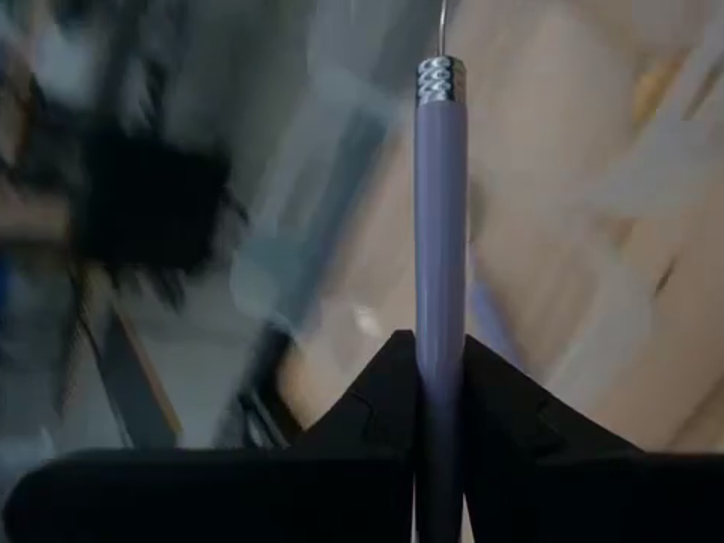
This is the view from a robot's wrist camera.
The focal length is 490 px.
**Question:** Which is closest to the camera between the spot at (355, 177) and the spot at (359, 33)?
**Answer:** The spot at (359, 33).

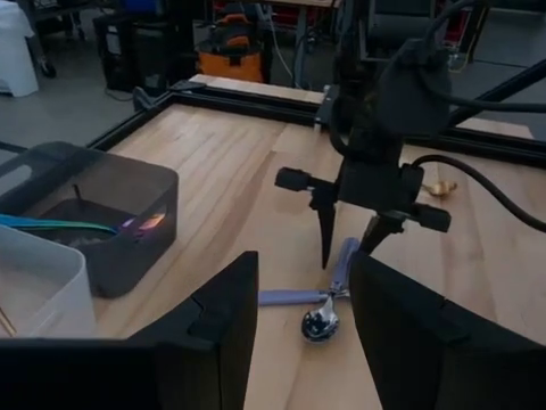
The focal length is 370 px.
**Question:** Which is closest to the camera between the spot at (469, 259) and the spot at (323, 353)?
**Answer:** The spot at (323, 353).

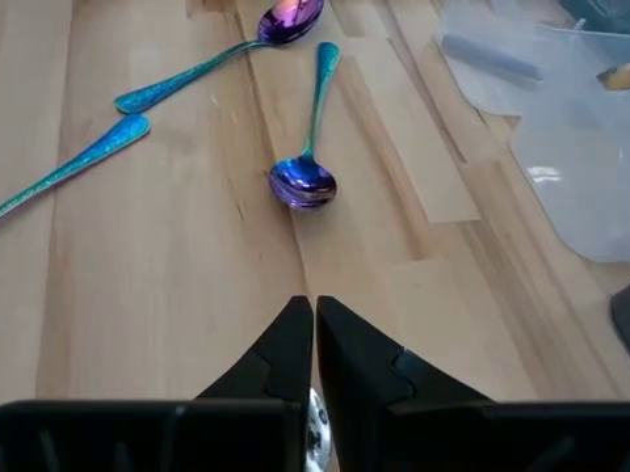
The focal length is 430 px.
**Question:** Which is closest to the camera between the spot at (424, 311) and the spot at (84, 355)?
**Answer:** The spot at (84, 355).

